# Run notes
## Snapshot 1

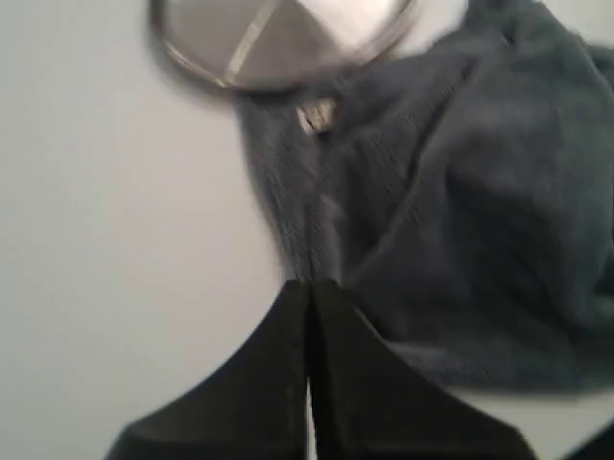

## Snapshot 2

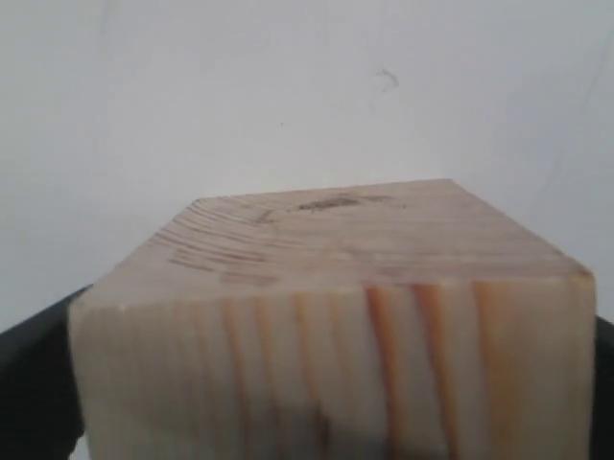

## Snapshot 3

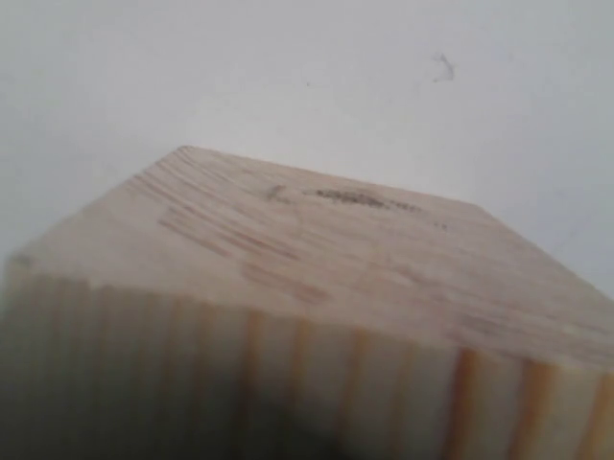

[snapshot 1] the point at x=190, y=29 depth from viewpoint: 0.446 m
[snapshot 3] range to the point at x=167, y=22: 0.112 m
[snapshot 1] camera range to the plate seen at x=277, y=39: 0.430 m
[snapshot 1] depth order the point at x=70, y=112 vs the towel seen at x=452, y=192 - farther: the point at x=70, y=112
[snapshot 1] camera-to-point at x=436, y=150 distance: 0.292 m
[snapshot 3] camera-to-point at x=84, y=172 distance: 0.119 m
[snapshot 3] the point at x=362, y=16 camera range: 0.110 m
